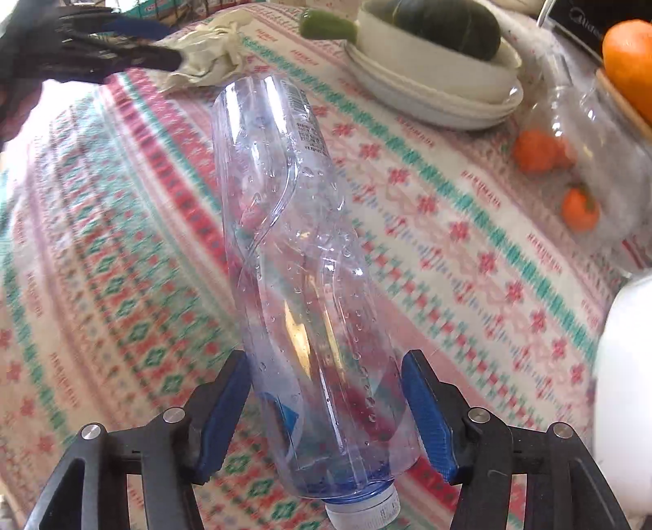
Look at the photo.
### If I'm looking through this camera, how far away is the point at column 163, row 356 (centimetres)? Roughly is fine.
About 13 centimetres

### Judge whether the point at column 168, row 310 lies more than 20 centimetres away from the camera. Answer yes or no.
No

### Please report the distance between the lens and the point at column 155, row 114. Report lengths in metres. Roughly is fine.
About 0.20 metres

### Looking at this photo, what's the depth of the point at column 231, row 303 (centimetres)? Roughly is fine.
About 15 centimetres

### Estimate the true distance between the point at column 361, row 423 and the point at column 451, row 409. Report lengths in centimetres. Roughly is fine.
About 3 centimetres

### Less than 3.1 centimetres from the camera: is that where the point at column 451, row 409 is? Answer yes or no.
No

